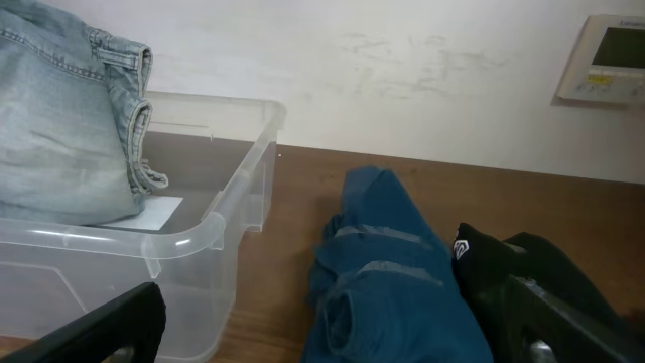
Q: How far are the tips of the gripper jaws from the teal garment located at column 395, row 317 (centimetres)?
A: Roughly 12.5 cm.
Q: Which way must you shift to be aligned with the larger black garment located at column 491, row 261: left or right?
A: Right.
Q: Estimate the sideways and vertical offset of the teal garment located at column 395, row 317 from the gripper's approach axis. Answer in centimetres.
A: 4.6 cm to the right, then 8.8 cm down.
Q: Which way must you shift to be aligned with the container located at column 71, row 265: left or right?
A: Left.
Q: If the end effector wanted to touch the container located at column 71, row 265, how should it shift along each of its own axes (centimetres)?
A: 15.3 cm to the left, then 5.9 cm down, then 8.6 cm forward.
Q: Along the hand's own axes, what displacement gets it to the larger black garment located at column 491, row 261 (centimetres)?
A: 15.9 cm to the right, then 12.3 cm down, then 17.3 cm forward.
